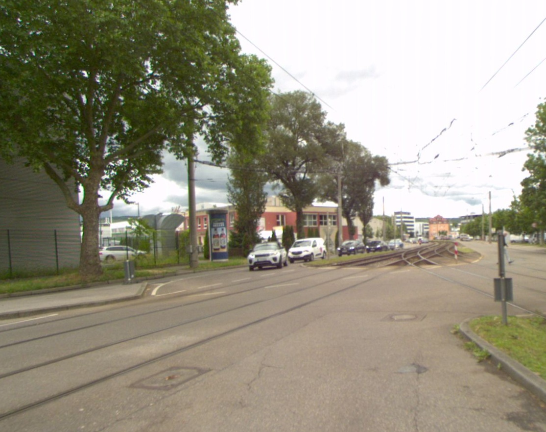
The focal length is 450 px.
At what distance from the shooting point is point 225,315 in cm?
1101

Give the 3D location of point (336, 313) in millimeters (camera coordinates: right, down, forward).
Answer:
(1546, 2254, 10114)

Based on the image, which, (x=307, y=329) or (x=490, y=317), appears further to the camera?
(x=307, y=329)

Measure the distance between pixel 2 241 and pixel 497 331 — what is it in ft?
93.9

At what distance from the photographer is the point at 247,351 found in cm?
718

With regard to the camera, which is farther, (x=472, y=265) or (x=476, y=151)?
(x=476, y=151)

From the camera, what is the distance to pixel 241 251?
4731 centimetres

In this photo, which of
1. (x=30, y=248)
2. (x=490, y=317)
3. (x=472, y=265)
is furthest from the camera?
(x=30, y=248)

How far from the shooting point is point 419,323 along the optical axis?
7.12 m

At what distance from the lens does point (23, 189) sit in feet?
97.5

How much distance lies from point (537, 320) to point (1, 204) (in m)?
28.9

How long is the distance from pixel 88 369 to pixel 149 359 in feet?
2.59

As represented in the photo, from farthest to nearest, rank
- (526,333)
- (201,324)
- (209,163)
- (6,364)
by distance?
(209,163), (201,324), (6,364), (526,333)

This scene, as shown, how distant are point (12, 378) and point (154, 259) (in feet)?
101

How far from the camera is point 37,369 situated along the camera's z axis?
707 centimetres

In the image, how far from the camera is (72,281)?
76.7 ft

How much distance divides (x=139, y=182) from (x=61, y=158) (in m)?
6.83

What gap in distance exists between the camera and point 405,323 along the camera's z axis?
7.24 meters

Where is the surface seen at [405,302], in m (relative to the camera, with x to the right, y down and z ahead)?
(2.98, 1.89, 9.36)

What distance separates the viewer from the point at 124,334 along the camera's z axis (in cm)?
927

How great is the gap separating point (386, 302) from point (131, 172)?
23384 mm

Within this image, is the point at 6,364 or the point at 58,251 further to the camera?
the point at 58,251

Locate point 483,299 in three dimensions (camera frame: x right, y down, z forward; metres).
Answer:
(4.85, 1.88, 9.33)
